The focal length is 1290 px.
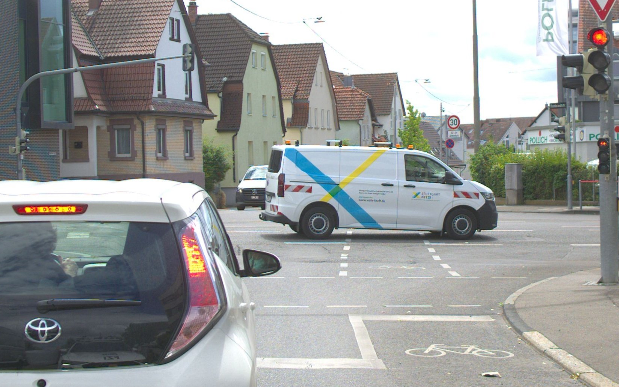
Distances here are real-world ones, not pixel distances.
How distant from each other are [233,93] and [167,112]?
14.1 meters

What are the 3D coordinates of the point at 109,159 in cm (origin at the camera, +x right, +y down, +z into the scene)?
(-968, -163, 6219)

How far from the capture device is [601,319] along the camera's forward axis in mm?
12556

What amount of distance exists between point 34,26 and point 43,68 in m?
1.69

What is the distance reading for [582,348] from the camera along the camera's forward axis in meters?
10.9

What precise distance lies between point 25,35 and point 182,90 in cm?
1516

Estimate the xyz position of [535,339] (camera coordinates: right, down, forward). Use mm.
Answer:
(2027, 1304, 11606)

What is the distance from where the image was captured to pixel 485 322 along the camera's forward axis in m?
13.2

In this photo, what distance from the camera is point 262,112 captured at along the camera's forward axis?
254ft

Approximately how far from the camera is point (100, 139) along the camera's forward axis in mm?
61029

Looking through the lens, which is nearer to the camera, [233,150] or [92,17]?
[92,17]

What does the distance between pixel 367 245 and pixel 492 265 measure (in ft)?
15.8

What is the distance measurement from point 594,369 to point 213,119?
60224mm

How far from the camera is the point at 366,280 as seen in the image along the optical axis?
17964 millimetres

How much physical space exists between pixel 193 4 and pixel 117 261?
62.0 meters

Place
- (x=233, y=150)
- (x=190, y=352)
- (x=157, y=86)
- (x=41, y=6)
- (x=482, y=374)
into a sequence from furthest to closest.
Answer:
1. (x=233, y=150)
2. (x=157, y=86)
3. (x=41, y=6)
4. (x=482, y=374)
5. (x=190, y=352)

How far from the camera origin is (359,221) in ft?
88.3

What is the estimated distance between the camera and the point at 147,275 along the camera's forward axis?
4.96m

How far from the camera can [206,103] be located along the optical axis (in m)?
67.5

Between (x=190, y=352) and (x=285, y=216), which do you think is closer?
(x=190, y=352)

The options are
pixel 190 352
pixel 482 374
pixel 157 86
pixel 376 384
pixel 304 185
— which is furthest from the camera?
pixel 157 86

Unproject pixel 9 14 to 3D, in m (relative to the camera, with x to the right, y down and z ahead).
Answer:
(-11.49, -6.82, 49.08)

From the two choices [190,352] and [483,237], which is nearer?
[190,352]
